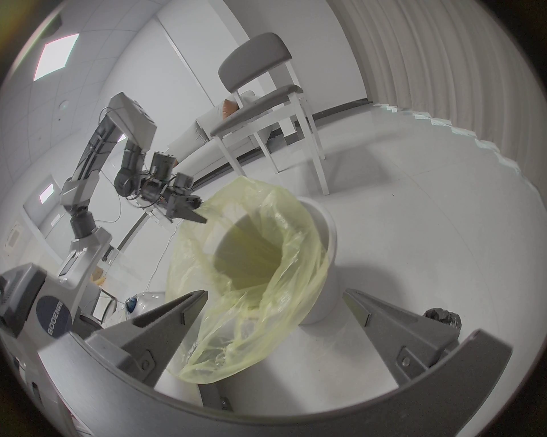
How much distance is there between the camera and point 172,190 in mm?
290

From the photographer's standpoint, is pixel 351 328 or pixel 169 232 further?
pixel 169 232

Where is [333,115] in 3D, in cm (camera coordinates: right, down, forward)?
(80.4, -136.9, 161.2)

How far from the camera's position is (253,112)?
0.42 m

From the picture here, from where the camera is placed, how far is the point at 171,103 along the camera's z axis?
5.286 ft

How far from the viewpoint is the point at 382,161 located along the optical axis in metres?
0.59

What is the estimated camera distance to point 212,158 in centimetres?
145.7

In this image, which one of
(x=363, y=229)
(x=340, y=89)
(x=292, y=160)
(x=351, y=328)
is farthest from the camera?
(x=340, y=89)

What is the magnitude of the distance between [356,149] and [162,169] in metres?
0.96

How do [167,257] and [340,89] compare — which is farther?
[340,89]

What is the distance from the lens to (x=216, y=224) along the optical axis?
0.930 feet

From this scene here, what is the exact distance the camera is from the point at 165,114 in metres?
1.70

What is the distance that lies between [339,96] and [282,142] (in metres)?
1.11

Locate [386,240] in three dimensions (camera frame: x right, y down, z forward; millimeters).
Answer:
(327, 63, 355)

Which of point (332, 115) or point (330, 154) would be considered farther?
point (332, 115)

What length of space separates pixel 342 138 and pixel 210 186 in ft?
4.76

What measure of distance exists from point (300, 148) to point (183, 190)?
1.11m

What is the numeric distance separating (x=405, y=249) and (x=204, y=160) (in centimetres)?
178.2

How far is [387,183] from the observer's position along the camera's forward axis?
1.602 feet

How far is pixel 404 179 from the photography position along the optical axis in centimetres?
45.5

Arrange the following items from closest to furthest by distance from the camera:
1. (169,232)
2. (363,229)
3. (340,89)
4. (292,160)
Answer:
(363,229) < (292,160) < (169,232) < (340,89)

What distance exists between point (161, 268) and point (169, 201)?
901 mm

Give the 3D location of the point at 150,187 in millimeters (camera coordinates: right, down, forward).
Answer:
(-288, -75, 282)
